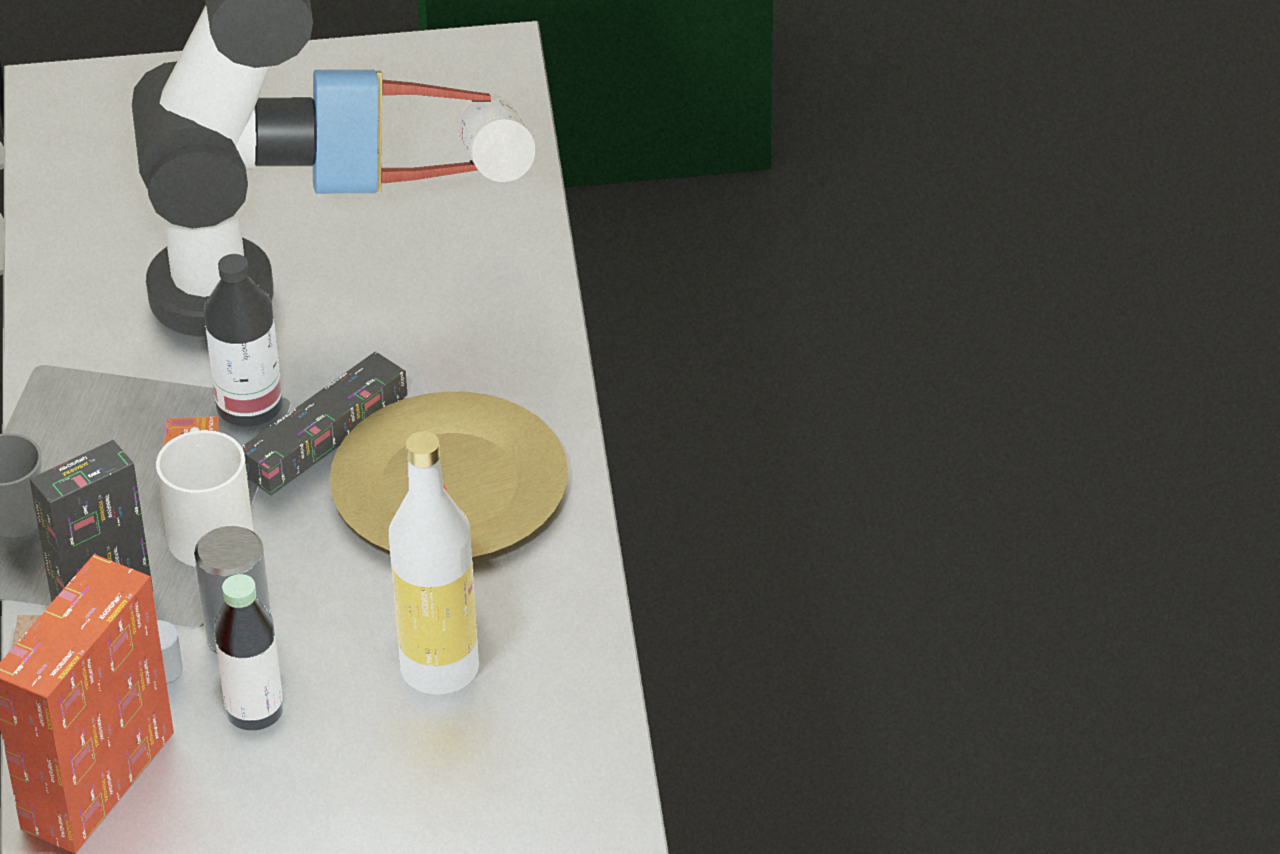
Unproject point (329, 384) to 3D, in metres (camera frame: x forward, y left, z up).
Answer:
(3.923, 0.319, 0.044)

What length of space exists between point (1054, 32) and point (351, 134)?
2.065m

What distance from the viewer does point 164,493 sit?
3742mm

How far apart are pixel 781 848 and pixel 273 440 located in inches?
41.99

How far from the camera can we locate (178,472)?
12.458 ft

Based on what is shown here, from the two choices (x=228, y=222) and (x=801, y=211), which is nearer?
(x=228, y=222)

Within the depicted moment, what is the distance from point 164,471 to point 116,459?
12.9 centimetres

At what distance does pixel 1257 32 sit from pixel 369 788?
2643 millimetres

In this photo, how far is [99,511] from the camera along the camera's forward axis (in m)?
3.653

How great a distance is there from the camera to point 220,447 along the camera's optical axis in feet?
12.418

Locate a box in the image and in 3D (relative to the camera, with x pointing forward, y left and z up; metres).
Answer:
[322, 421], at (3.884, 0.323, 0.006)

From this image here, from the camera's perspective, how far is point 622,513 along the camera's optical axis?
5.049m

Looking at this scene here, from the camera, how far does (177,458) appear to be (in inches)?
149.00

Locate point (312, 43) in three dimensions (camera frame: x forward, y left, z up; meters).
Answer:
(4.387, 0.376, 0.440)

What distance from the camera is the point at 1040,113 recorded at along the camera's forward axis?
18.460ft

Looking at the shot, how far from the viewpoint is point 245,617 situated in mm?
3546

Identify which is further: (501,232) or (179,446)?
(501,232)

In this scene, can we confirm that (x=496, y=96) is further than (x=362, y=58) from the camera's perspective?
No
